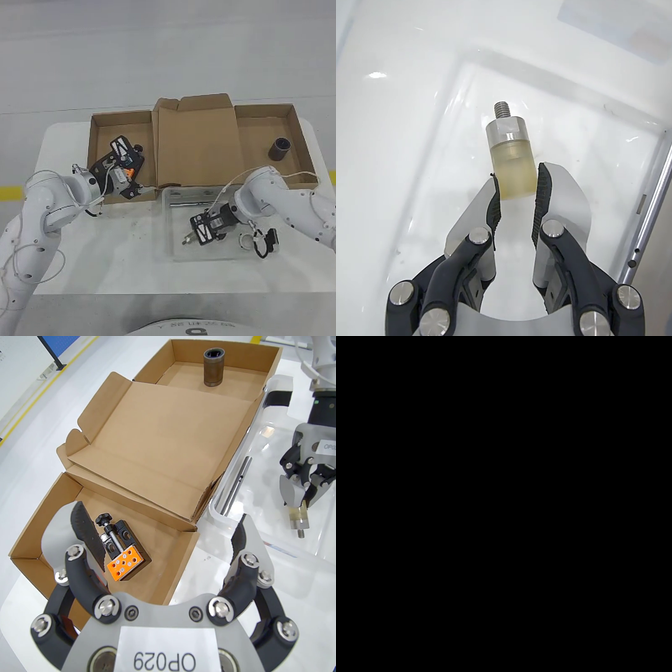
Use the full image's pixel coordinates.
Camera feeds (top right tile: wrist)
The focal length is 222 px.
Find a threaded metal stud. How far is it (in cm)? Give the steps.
Location: (511, 156)
Endpoints: (498, 102), (521, 197)
Size in the image = sqrt((521 - 498)^2 + (197 - 102)^2) = 98 px
Physical size ≈ 5.7 cm
Distance from the camera = focal length * physical size / size in the image = 222 * 5.7 / 98 = 12.9 cm
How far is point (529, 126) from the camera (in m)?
0.159
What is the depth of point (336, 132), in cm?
15.4
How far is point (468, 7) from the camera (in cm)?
15.2
